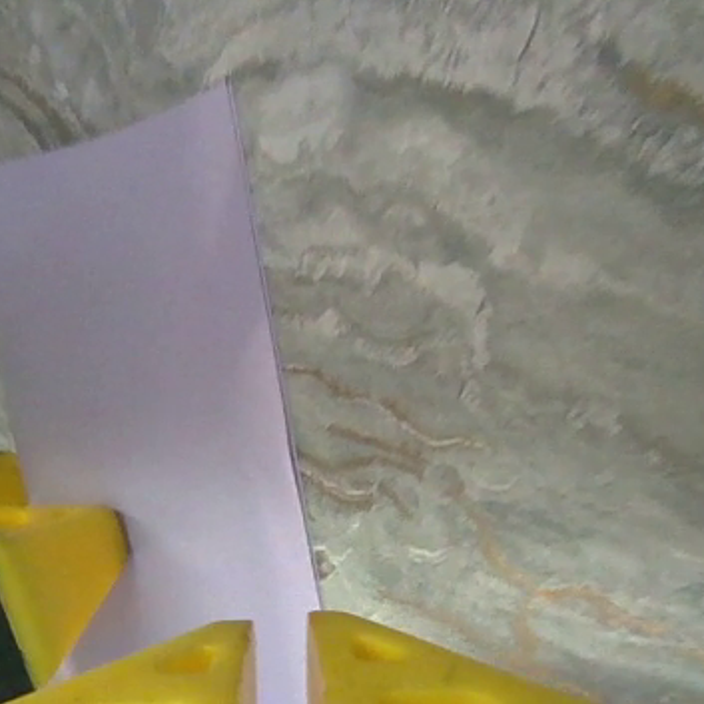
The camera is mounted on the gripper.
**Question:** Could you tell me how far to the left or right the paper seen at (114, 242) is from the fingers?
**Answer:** 4.0 centimetres to the left

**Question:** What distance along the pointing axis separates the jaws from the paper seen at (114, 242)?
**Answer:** 11.5 centimetres

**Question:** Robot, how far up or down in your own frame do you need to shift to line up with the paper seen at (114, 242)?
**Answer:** 1.6 centimetres up

